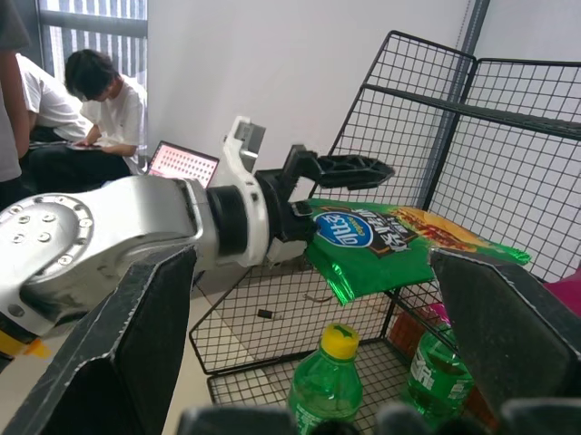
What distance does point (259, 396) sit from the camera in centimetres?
40.8

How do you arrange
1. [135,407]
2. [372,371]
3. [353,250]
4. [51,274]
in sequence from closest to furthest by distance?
1. [135,407]
2. [51,274]
3. [353,250]
4. [372,371]

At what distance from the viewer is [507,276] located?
0.073 metres

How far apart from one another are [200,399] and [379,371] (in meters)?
0.228

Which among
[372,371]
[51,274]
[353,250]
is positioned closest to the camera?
[51,274]

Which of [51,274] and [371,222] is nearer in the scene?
[51,274]

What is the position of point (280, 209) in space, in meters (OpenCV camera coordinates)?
(-0.004, -0.005, 0.224)

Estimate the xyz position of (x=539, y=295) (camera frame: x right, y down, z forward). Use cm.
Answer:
(4.8, 1.5, 6.8)

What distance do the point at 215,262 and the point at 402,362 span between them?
0.381 metres

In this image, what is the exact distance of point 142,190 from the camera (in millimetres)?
189

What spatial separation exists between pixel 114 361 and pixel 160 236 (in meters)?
0.129

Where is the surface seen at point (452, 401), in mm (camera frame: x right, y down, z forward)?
(176, 196, 379)

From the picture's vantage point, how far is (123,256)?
178 mm

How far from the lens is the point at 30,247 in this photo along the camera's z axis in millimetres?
166

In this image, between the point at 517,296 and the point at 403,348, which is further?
the point at 403,348

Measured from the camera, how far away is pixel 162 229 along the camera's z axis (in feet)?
0.589

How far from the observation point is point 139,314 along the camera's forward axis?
0.065 metres

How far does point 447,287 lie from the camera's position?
9.4cm

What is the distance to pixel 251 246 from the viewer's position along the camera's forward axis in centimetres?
21.4

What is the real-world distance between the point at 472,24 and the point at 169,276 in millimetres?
781

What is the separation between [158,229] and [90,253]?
1.29 inches

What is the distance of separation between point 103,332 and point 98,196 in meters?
0.148

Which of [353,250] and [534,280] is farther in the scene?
[353,250]
